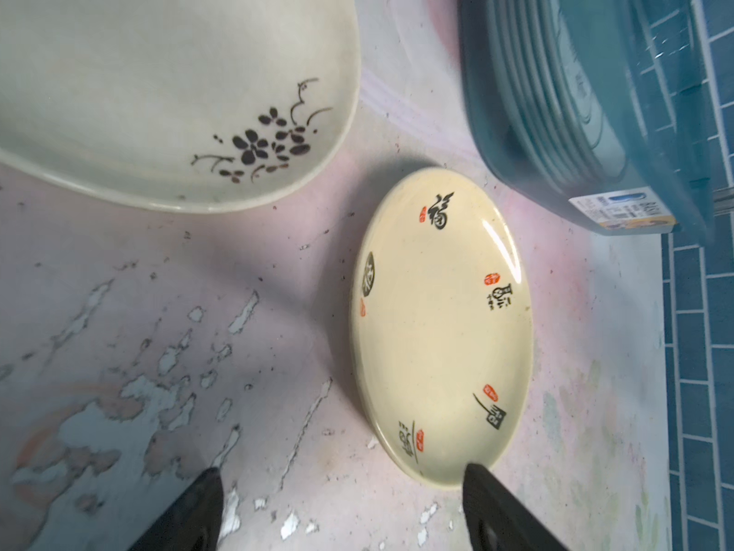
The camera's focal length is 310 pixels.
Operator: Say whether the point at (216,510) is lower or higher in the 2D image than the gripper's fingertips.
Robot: The point at (216,510) is lower in the 2D image.
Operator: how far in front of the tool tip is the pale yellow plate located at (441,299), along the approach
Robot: 9.8cm or so.
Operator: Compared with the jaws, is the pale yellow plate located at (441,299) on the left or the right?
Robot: Right, no doubt.
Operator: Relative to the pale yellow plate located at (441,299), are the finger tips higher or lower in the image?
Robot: The finger tips are lower in the image.
